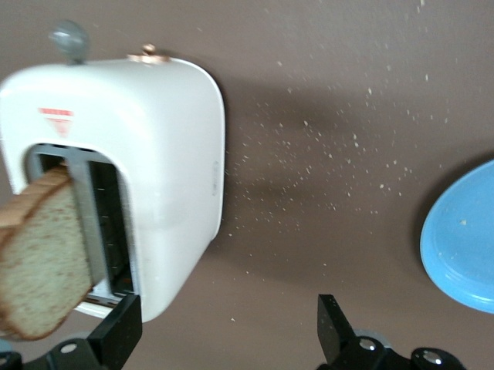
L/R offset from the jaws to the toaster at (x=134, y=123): Left 6 cm
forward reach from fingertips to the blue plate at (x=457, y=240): 17 cm
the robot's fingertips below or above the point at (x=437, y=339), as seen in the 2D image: Above
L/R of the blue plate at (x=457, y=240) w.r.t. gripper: Right
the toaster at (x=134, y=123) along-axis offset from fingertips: 3 cm
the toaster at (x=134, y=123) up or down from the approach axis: Up
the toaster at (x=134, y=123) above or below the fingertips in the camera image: Above
